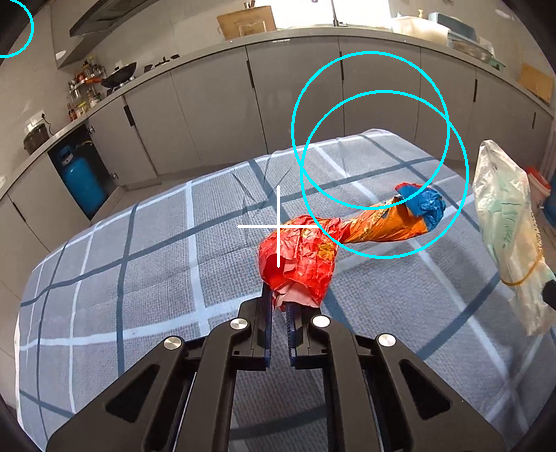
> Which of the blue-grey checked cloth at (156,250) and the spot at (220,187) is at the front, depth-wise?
blue-grey checked cloth at (156,250)
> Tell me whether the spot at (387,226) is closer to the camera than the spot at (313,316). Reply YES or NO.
NO
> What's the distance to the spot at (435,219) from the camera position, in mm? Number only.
113
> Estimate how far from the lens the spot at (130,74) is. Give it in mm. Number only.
995
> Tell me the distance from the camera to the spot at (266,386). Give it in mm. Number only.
120
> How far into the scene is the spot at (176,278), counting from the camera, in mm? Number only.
196
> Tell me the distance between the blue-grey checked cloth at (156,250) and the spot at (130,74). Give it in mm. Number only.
1665
